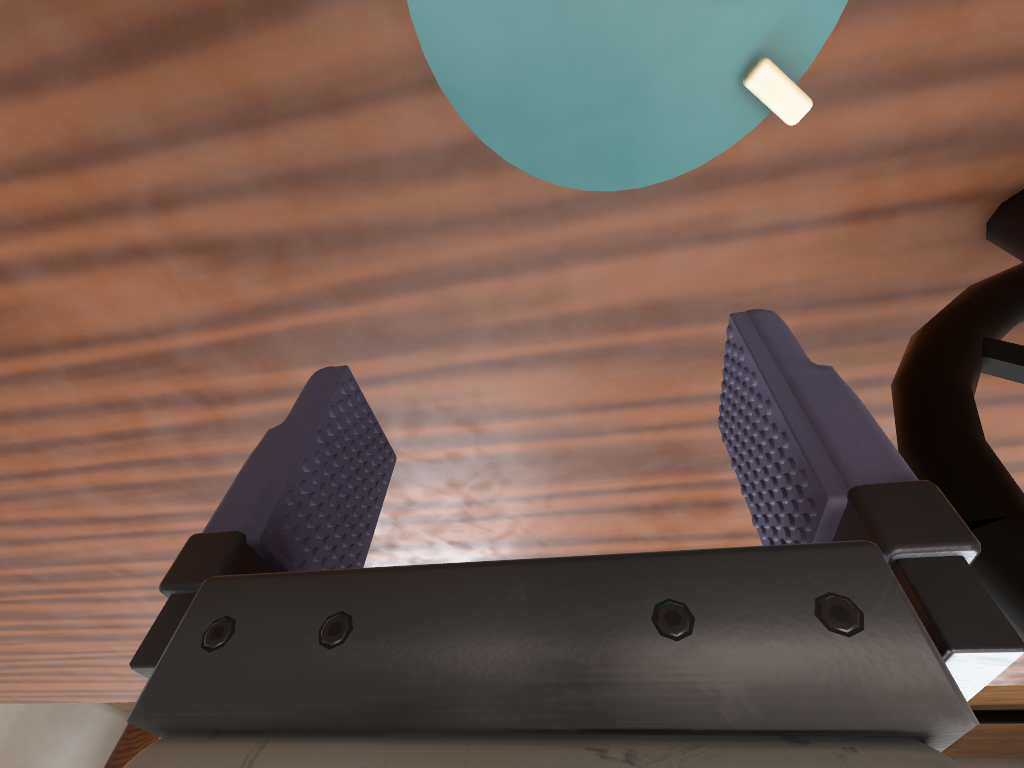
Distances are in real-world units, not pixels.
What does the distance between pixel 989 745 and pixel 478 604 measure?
5.302 meters

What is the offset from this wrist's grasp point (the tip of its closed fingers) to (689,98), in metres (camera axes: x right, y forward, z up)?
(0.046, 0.014, 0.089)

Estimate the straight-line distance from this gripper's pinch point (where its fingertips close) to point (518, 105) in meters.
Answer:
0.090

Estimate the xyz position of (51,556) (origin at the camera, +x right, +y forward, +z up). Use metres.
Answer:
(-0.558, 0.587, -0.209)

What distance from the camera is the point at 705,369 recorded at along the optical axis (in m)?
0.351

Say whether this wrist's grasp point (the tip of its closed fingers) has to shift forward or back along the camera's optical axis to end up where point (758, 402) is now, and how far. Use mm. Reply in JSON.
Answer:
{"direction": "back", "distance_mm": 35}

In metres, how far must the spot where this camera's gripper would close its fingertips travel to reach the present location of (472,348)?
0.223

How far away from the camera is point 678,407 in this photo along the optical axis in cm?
37.7

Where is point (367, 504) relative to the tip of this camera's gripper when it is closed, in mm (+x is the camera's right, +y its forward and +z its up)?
(-45, -4, -29)

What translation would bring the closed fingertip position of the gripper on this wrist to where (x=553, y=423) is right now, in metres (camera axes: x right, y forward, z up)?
(0.027, 0.264, -0.029)

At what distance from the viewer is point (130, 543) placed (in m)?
0.557

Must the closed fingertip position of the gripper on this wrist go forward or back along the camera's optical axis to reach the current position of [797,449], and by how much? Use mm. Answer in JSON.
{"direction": "back", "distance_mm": 50}

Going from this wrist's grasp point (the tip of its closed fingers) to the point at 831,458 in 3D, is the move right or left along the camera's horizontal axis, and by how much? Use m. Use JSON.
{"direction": "right", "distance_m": 0.043}

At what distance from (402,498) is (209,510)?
8.31 inches

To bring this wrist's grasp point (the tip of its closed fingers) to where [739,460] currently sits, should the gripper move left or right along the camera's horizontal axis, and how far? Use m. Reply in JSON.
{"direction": "right", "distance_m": 0.047}

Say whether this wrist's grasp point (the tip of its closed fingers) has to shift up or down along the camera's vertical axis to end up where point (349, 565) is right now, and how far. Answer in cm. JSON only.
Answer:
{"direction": "down", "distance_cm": 4.1}

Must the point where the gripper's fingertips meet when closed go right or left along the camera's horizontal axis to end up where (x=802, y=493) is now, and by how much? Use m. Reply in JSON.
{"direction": "right", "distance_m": 0.041}

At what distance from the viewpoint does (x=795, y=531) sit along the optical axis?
0.283ft

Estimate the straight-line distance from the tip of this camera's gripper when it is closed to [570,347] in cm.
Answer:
21.8

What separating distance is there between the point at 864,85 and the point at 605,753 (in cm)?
30.5
